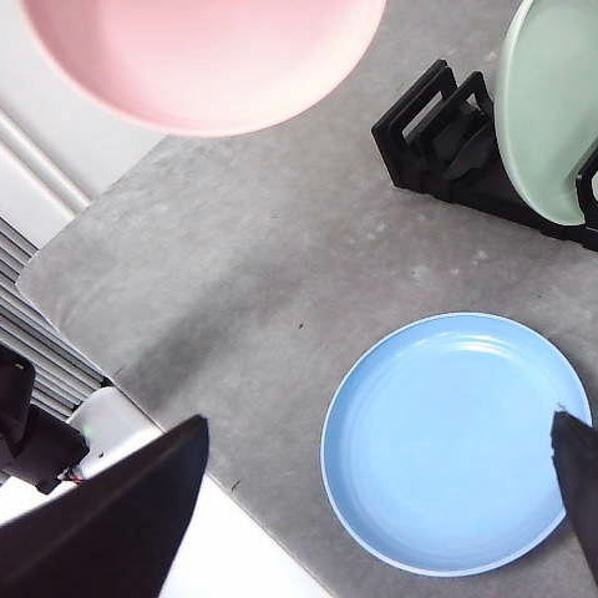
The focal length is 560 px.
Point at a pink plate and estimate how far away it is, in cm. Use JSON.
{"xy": [188, 67], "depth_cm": 34.2}
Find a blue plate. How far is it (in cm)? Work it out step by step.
Position in the image: (440, 480)
Edge pixels: (414, 572), (487, 316)
Apparent size = √((487 − 414)² + (572 − 316)²) = 266 px
Actual size ≈ 19.8 cm
Distance = focal length × actual size ÷ apparent size = 560 × 19.8 ÷ 266 = 41.7 cm
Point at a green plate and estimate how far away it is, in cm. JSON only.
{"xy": [576, 56], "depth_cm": 45.5}
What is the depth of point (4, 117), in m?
1.309
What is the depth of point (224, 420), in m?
0.518
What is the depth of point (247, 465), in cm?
48.1
